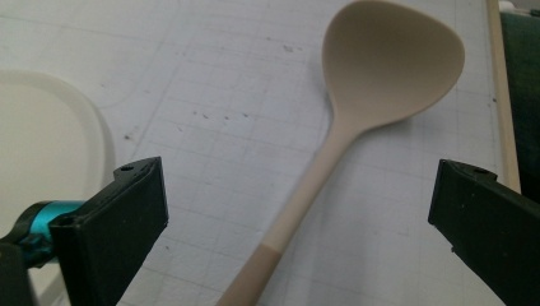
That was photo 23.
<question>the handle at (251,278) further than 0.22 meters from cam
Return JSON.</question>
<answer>{"result": false}</answer>
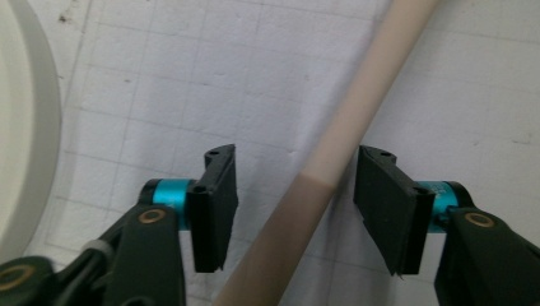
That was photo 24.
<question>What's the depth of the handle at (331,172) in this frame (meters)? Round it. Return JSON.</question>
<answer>{"result_m": 0.09}</answer>
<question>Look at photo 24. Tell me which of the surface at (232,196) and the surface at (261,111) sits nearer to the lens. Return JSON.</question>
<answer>{"result": "surface at (232,196)"}</answer>
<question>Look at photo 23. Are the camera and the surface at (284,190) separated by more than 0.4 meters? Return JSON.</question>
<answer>{"result": false}</answer>
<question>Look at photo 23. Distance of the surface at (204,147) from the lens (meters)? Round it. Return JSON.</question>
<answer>{"result_m": 0.20}</answer>
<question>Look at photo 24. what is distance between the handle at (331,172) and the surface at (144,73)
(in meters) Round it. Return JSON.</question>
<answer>{"result_m": 0.09}</answer>
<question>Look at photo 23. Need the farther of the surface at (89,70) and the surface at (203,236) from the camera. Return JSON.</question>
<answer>{"result": "surface at (89,70)"}</answer>
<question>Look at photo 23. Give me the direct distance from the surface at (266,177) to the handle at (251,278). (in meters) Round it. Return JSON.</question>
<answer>{"result_m": 0.06}</answer>
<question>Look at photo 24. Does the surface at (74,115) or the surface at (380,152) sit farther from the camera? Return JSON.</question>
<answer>{"result": "surface at (74,115)"}</answer>
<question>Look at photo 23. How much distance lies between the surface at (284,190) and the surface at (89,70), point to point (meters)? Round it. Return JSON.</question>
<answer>{"result_m": 0.20}</answer>
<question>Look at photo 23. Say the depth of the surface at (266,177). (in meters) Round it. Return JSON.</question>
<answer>{"result_m": 0.19}</answer>
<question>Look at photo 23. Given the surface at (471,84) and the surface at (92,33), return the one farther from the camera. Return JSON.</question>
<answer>{"result": "surface at (92,33)"}</answer>
